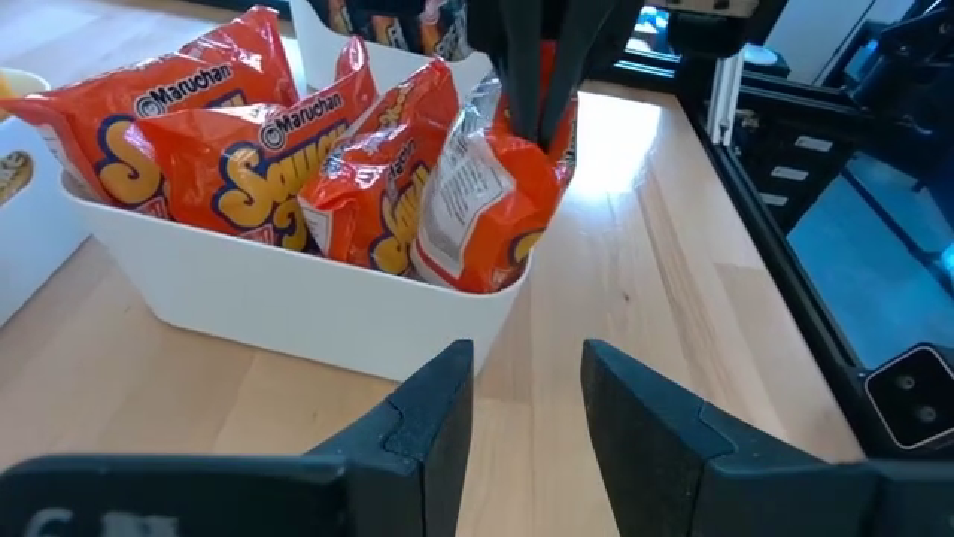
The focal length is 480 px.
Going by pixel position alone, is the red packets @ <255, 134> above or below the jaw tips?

above

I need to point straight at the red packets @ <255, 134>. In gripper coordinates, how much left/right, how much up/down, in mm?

left by 107 millimetres / up by 41 millimetres

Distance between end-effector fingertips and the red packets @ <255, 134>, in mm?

163 millimetres

